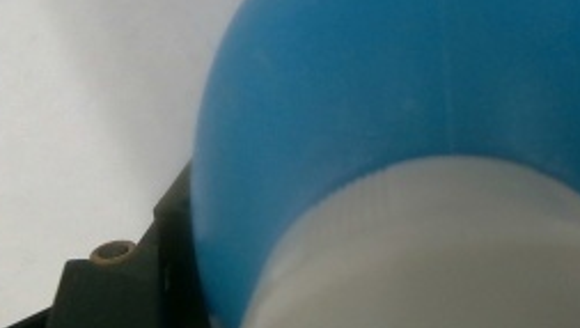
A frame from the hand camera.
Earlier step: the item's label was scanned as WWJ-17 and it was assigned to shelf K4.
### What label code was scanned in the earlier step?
The scanned label code was WWJ-17.

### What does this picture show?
It shows a close-up of a smooth blue object with a whitish, ridged cap-like part, beside a dark gripper part against a pale background.

### Of the surface at (35,81) and the bottle at (429,83), which lies nearer to the camera?
Looks like the bottle at (429,83).

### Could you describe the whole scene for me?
A rounded, smooth blue object with a pale, whitish cap-like part fills much of the view, seen very close up. A dark gripper-like part with a small brassy round hole shows at the lower left. The background is a plain, pale surface with a soft shadow.

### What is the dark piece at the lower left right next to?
The rounded blue object.

### Is the surface at (354,67) or is the surface at (42,33) the farther one from the camera?
Farther: the surface at (42,33)

